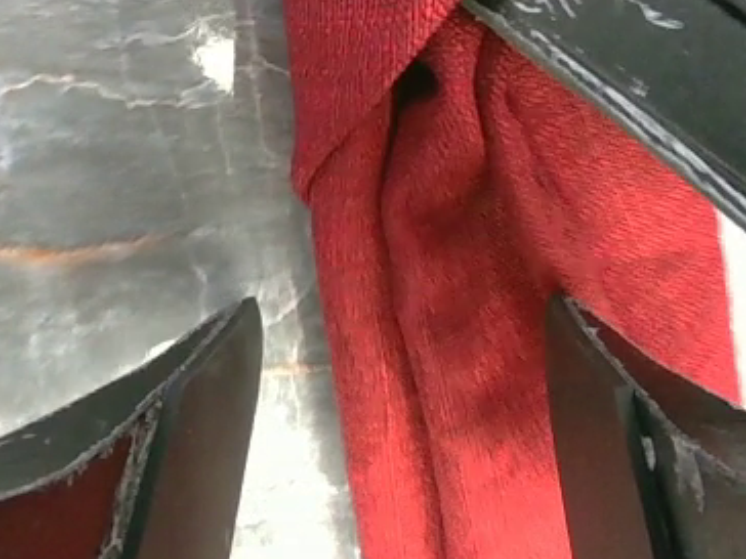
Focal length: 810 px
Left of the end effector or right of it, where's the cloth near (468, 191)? right
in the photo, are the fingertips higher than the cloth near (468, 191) no
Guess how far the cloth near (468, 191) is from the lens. 156 millimeters
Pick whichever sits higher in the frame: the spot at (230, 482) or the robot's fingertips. the robot's fingertips
